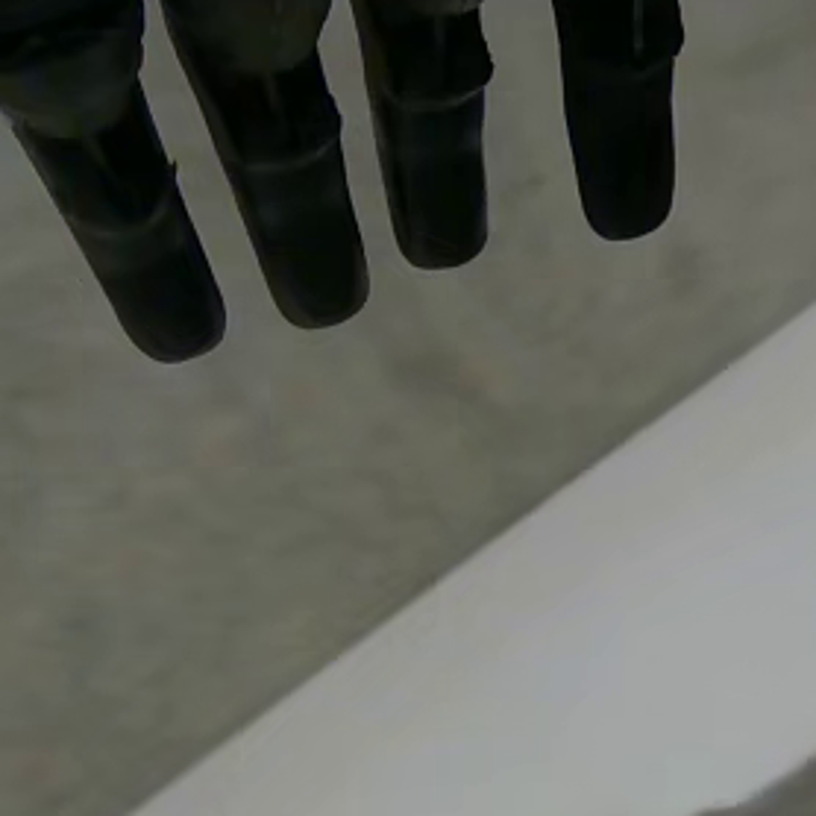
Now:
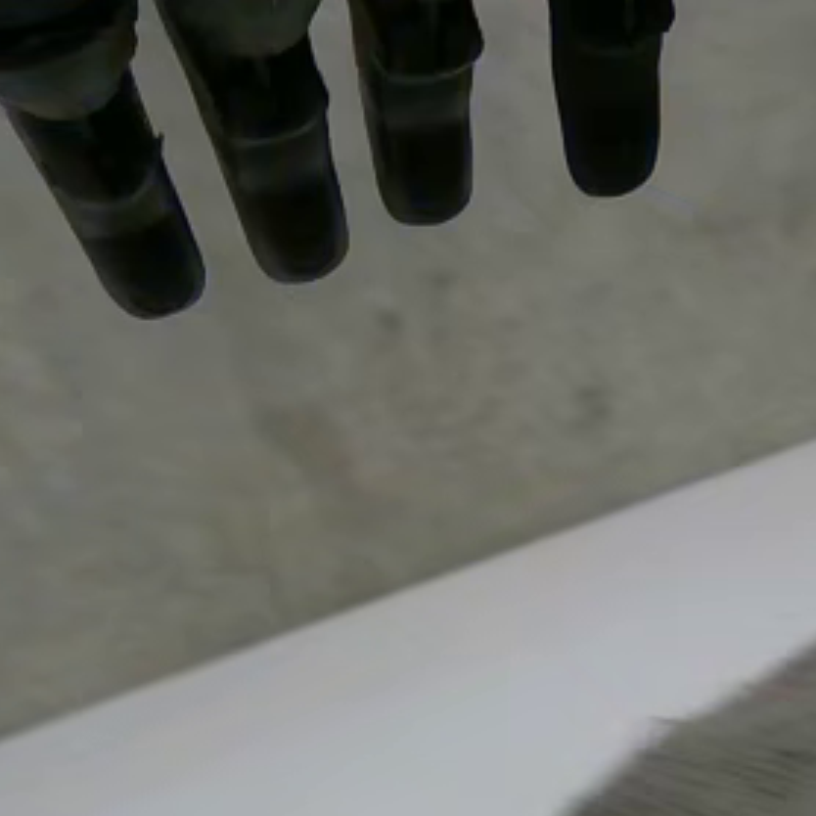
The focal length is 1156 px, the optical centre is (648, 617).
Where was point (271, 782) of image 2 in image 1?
[522, 684]
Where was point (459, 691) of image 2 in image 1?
[659, 561]
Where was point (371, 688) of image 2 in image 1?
[573, 582]
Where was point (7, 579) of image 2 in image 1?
[217, 576]
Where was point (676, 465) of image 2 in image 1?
[776, 305]
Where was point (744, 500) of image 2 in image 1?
out of view
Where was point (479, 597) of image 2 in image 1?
[637, 477]
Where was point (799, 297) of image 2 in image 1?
out of view
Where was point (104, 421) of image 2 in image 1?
[257, 409]
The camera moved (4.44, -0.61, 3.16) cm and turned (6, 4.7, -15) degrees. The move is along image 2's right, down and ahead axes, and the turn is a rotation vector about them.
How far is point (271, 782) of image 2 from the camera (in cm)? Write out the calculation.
Same point in image 1: (522, 684)
Lens distortion: small
Without the rotation = (522, 684) rotated by (-6, -4.7, 15) degrees = (395, 759)
Parallax in x = 395 − 271 = 124 px
Pixels from centre = 395 − 648 = -253 px
Depth = (focal length × move right − pixels from centre × move ahead) / parallax = (1156 × 4.44 − (-253) × 3.16) / 124 = (5132.64 − (-799.48)) / 124 = 5932.12 / 124 = 47.8 cm
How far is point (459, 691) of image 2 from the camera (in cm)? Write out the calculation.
Same point in image 1: (659, 561)
Lens distortion: small
Without the rotation = (659, 561) rotated by (-6, -4.7, 15) degrees = (563, 673)
Parallax in x = 563 − 459 = 104 px
Pixels from centre = 563 − 648 = -85 px
Depth = (focal length × move right − pixels from centre × move ahead) / parallax = (1156 × 4.44 − (-85) × 3.16) / 104 = (5132.64 − (-268.6)) / 104 = 5401.24 / 104 = 51.9 cm
